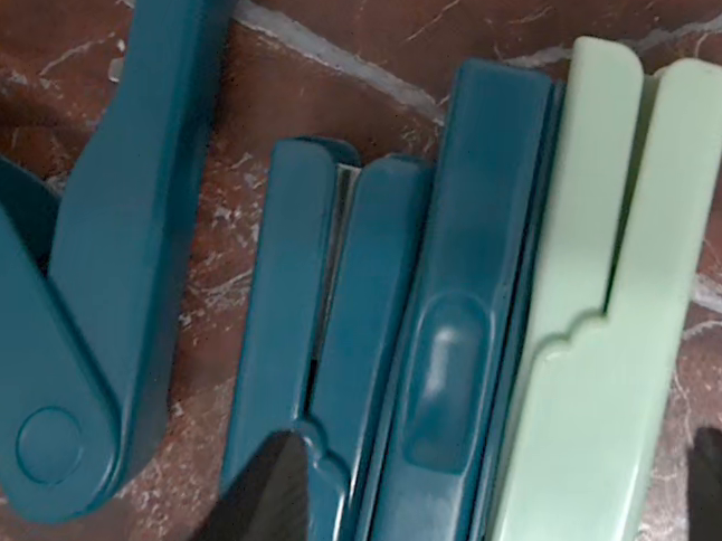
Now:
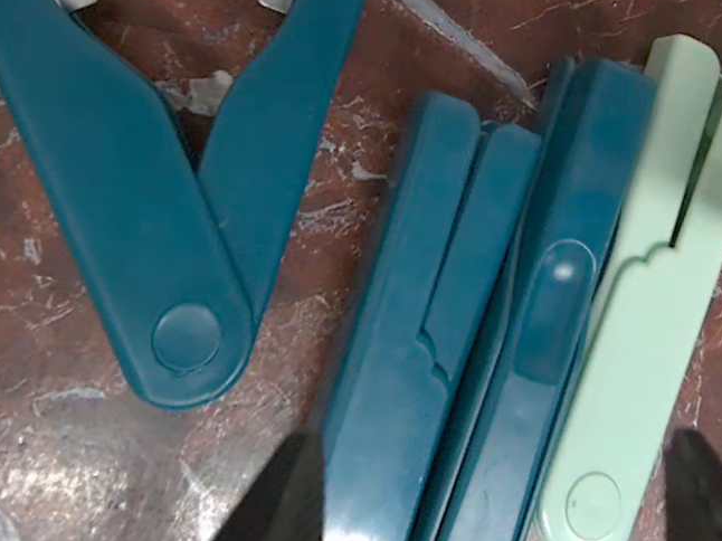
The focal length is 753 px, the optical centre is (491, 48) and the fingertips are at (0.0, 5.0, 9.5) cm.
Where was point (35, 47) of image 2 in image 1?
out of view
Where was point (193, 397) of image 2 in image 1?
[68, 508]
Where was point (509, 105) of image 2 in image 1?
[417, 130]
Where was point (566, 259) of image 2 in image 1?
[451, 316]
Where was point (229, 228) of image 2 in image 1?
[84, 326]
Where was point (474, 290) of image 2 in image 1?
[367, 362]
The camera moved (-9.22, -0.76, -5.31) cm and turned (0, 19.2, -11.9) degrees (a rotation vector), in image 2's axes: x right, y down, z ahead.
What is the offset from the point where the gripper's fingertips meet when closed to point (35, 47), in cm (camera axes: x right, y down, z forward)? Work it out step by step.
In image 1: out of view, so can't triangulate
Depth ≈ 17.3 cm
Right of the camera = (x − centre x) × depth / focal length = (35 − 491) × 17.3 / 753 = -10.5 cm
Down from the camera = (y − centre y) × depth / focal length = (47 − 48) × 17.3 / 753 = 0.0 cm
Offset = (right, down, depth) − fingertips = (-10.5, 0.0, 17.3) − (0.0, 5.0, 9.5) = (-10.5, -5.0, 7.8) cm
Between the fingers? no
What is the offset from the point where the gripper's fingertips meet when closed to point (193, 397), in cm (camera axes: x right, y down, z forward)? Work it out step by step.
In image 1: (68, 508)
Lens distortion: small
Corrected for the turn = (68, 508) rotated by (0, -19.2, 11.9) degrees = (-495, 506)
Shift in x = -495 − 193 = -688 px
Pixels from centre = -495 − 491 = -986 px
Depth = (focal length × move right − pixels from centre × move ahead) / shift = (753 × (-9.22) − (-986) × (-5.31)) / (-688) = (-6942.66 − 5235.66) / (-688) = -12178.32 / (-688) = 17.7 cm
Right of the camera ≈ -7.0 cm
Down from the camera ≈ 7.7 cm
Offset = (right, down, depth) − fingertips = (-7.0, 7.7, 17.7) − (0.0, 5.0, 9.5) = (-7.0, 2.7, 8.2) cm
Between the fingers? no
